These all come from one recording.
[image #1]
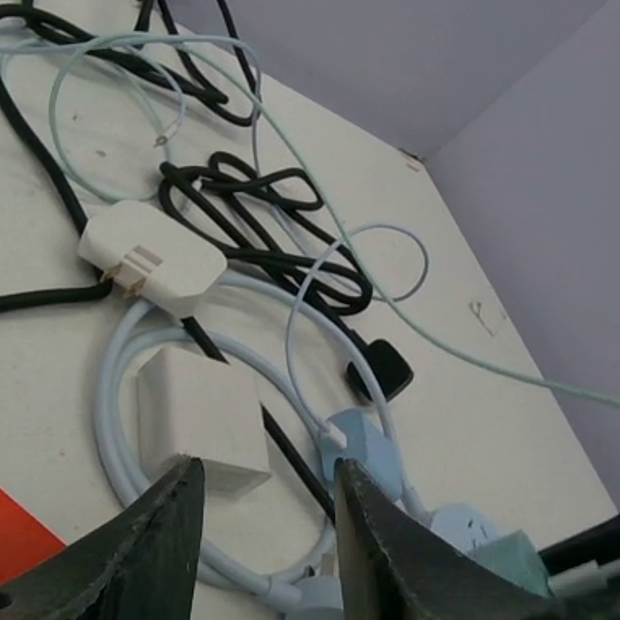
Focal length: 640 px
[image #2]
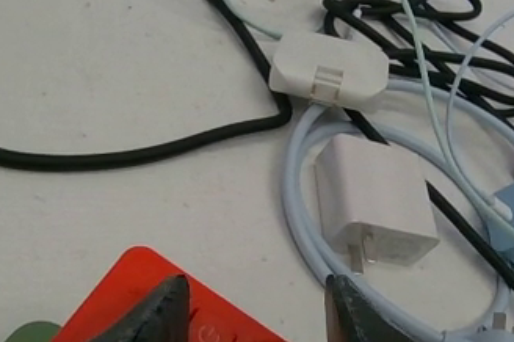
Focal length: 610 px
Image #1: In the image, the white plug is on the left.
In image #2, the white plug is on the right.
